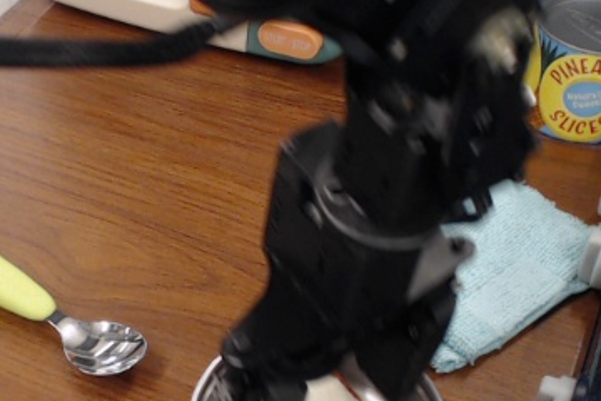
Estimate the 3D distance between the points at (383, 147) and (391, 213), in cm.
1.9
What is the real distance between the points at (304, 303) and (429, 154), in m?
0.077
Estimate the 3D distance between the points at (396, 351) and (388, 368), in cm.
1.1
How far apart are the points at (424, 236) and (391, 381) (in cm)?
10.6
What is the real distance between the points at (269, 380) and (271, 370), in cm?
0.3
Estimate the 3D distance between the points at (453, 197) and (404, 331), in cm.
9.6
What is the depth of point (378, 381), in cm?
38.9
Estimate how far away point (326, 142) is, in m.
0.313
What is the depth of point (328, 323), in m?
0.322
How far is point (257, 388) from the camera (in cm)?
32.6
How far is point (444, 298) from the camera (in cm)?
35.3
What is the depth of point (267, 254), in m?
0.340
